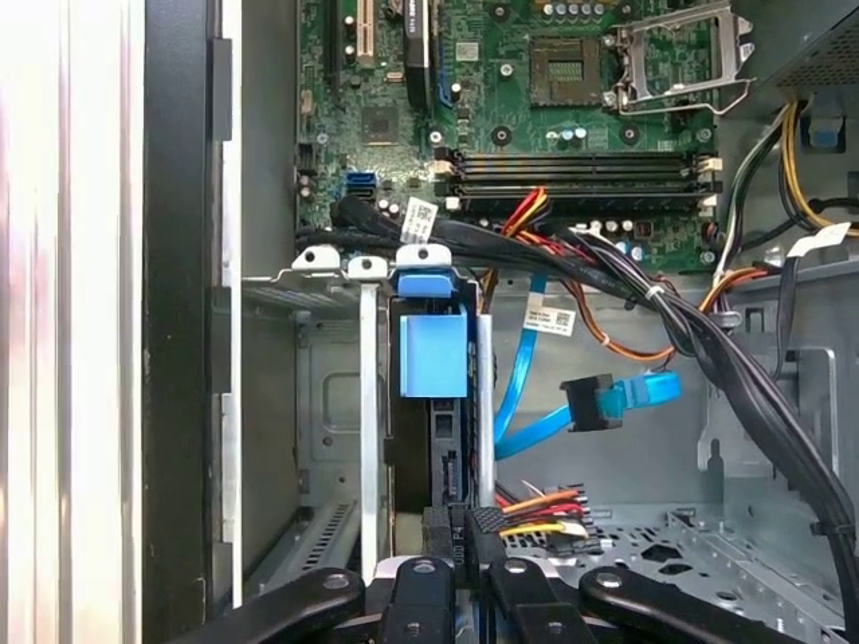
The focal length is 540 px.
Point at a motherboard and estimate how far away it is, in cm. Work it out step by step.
Location: (537, 81)
Edges: (299, 136), (714, 136)
Size in the image = 714 - 299 = 415 px
True size: about 24.4 cm
Distance = focal length * true size / size in the image = 540 * 24.4 / 415 = 31.7 cm
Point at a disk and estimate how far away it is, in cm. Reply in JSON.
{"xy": [432, 354], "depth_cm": 16.9}
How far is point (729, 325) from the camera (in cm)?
27.7
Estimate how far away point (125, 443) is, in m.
0.331
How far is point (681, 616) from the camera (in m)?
0.097
